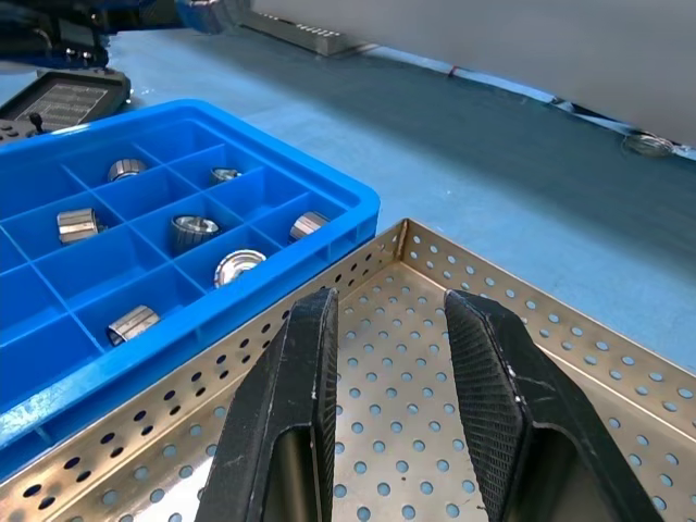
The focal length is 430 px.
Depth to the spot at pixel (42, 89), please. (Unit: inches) 16.4 in
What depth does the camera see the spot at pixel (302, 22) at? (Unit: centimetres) 69.3 cm
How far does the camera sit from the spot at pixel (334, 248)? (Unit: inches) 10.3 in
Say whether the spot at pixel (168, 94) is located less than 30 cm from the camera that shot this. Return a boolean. false
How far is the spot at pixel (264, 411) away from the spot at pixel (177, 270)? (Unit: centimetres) 20.8 cm
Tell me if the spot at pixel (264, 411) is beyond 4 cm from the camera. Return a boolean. true
